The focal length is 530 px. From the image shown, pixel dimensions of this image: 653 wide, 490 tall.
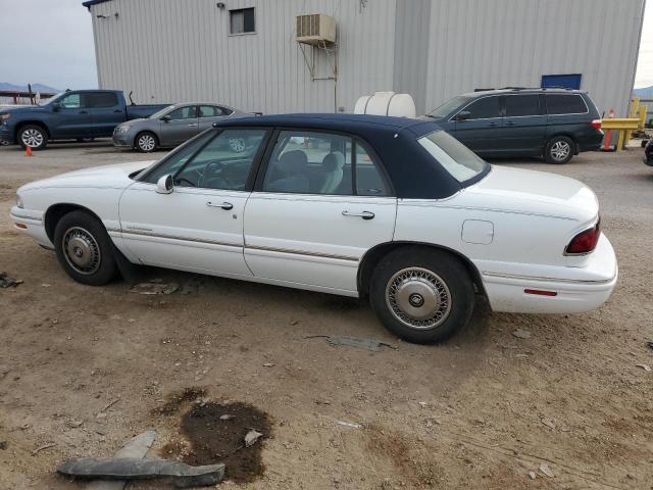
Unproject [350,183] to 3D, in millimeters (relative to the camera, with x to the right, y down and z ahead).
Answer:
(161, -414, 3518)

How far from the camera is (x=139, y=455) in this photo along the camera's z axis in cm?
248

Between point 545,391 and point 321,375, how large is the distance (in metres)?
1.31

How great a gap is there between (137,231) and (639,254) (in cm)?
489

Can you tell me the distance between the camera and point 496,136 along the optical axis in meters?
11.6

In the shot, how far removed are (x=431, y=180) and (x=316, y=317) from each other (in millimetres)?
1377

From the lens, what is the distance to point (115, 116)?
16500 mm

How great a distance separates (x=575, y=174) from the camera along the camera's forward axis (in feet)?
35.6

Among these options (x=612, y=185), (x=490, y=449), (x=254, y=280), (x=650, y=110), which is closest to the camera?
(x=490, y=449)

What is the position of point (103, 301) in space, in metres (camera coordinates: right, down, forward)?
(-1.80, 0.46, 4.25)

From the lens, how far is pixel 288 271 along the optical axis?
12.2ft

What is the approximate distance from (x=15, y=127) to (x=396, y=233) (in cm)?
1587

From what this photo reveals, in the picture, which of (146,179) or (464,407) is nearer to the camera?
(464,407)

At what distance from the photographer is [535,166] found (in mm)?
11703

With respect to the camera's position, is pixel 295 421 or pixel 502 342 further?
pixel 502 342

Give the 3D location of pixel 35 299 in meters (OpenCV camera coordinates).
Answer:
(-2.37, 0.44, 4.27)

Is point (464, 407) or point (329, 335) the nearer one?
point (464, 407)

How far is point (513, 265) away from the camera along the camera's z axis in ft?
10.3

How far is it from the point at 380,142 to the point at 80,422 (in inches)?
94.5

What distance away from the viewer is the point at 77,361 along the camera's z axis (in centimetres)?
334

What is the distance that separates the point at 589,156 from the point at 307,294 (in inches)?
477

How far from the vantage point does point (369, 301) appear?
3912 millimetres

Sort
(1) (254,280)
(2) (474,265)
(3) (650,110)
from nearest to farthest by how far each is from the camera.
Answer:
(2) (474,265)
(1) (254,280)
(3) (650,110)
